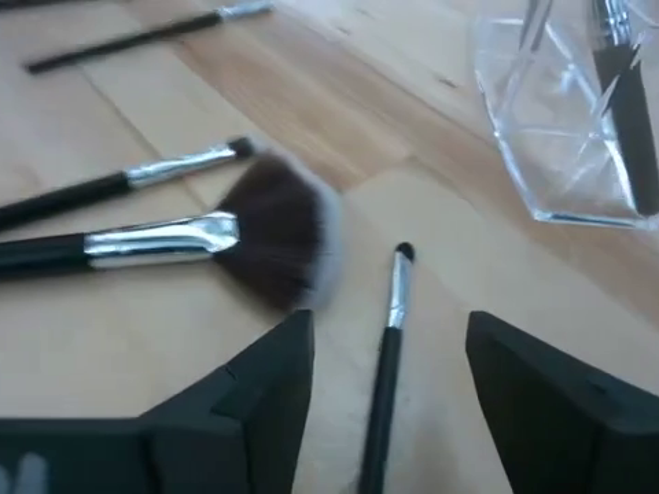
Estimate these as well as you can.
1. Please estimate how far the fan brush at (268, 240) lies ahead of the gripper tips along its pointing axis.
Roughly 1.8 in.
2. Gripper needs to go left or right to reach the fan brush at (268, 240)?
Left.
